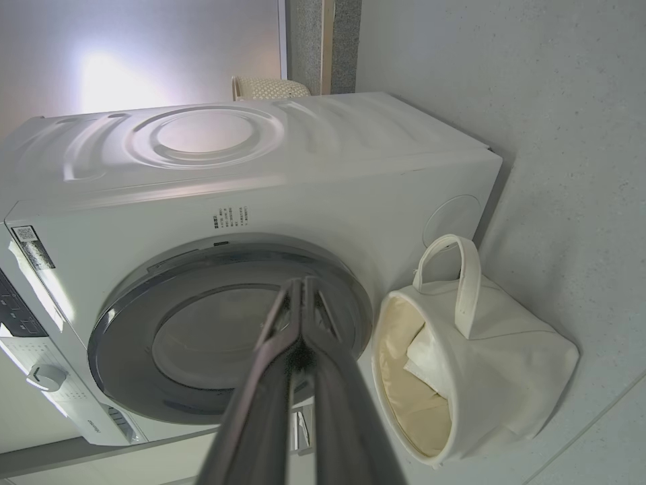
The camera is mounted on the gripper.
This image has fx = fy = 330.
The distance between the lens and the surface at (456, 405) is 425 mm.
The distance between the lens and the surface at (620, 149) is 411 mm.
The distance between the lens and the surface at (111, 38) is 1009 mm.
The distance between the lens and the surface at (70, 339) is 458 mm.
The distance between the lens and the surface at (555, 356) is 464 mm.
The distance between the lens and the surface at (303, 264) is 462 mm.
